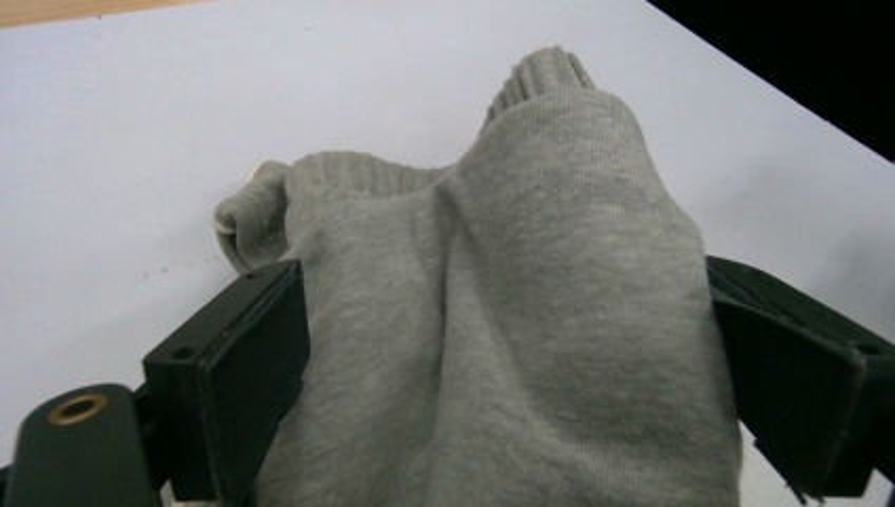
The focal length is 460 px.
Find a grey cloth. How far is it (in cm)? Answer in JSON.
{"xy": [518, 381], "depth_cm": 7.5}
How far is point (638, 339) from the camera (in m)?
0.069
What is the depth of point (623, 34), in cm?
34.9
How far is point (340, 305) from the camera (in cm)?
9.3
